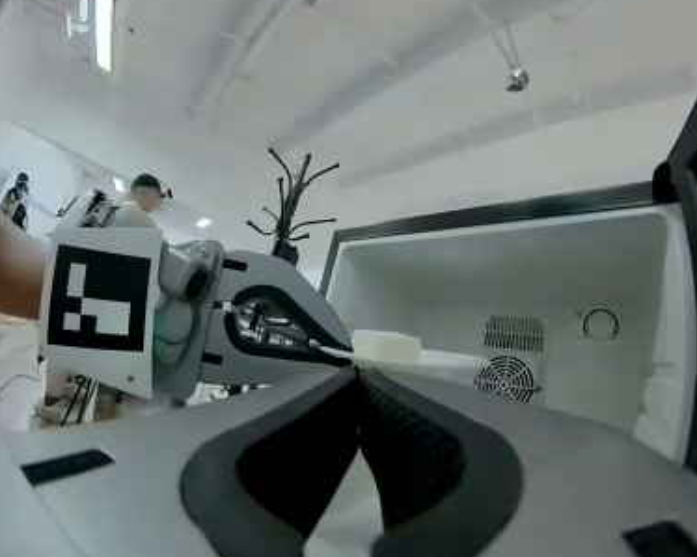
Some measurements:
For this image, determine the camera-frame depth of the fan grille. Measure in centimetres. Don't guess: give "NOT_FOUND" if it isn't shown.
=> 38 cm
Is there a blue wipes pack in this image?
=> no
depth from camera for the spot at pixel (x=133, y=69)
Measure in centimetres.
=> 299 cm
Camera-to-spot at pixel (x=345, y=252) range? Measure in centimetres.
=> 42 cm
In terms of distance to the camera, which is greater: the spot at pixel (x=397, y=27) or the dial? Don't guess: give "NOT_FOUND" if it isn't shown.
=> the spot at pixel (x=397, y=27)
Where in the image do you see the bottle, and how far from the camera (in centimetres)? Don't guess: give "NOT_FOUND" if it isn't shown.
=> NOT_FOUND
